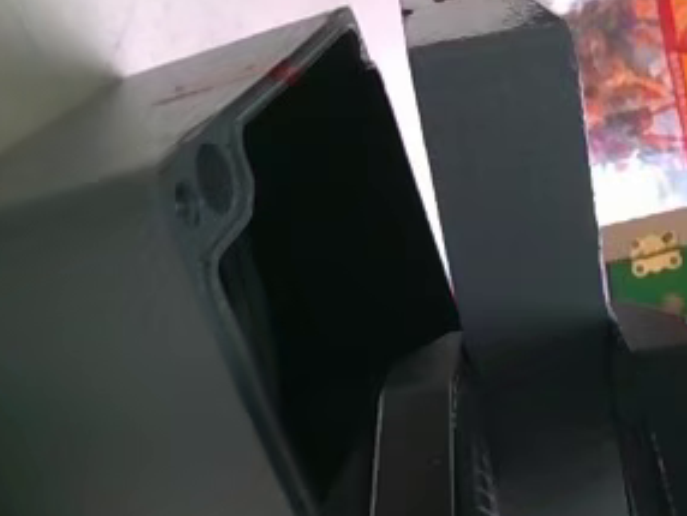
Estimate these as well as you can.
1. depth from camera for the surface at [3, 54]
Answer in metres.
Approximately 0.131 m.
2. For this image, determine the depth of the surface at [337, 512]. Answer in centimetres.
Depth: 7.2 cm.
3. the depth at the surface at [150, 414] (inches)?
I'd say 3.8 in.
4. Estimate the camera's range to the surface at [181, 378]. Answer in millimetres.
I'd estimate 95 mm.
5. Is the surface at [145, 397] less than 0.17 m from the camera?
Yep.
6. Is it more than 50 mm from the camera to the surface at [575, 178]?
Yep.
